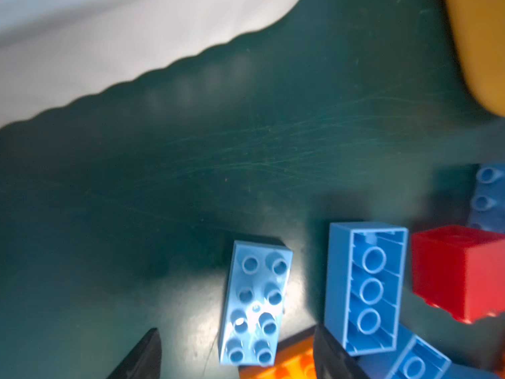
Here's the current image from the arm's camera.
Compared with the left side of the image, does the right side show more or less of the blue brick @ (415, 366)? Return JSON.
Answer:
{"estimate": "more"}
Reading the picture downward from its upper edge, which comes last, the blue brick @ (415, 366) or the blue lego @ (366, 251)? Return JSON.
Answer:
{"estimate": "the blue brick"}
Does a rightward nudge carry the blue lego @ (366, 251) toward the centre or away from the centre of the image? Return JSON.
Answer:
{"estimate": "away from the centre"}
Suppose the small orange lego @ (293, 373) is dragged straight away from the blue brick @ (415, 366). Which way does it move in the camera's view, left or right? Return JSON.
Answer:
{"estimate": "left"}
